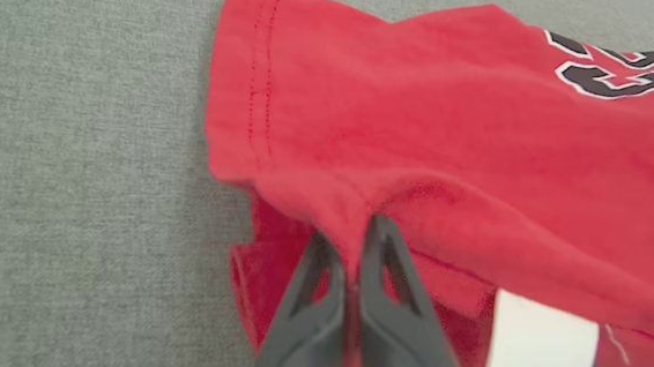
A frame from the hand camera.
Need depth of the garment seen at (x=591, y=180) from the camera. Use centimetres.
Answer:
18.3 centimetres.
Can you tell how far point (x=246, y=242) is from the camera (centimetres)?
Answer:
15.3 centimetres.
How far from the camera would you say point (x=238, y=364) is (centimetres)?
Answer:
13.6 centimetres.
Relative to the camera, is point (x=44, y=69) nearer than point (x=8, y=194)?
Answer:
No.
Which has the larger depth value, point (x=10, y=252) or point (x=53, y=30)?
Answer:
Point (x=53, y=30).
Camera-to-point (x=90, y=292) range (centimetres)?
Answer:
13.4 centimetres.
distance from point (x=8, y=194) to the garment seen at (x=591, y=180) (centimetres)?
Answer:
17.0 centimetres.
